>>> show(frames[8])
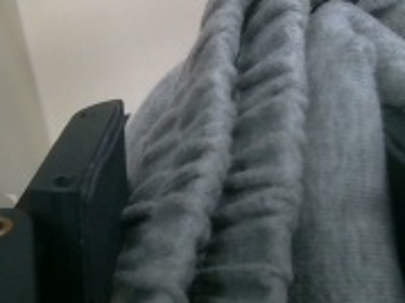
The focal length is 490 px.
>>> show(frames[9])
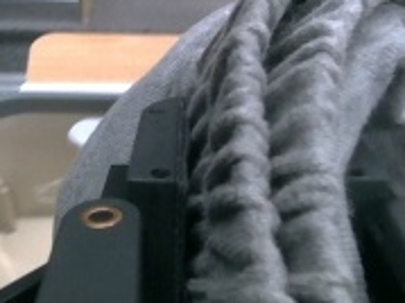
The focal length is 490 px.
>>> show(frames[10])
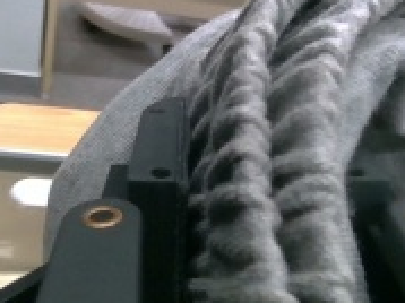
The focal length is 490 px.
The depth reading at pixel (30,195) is 28.9 cm.
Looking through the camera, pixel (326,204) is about 7.4 cm away.
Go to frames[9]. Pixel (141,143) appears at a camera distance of 8.7 cm.
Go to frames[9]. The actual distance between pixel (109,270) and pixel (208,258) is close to 1.9 cm.
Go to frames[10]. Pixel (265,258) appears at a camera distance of 7.1 cm.
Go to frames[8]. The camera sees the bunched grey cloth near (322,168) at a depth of 8.2 cm.
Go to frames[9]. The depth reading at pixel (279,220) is 7.5 cm.
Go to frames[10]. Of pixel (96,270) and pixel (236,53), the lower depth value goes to pixel (96,270).
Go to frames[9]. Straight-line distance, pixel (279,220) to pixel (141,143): 2.8 cm.
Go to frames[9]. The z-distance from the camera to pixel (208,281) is 7.4 cm.
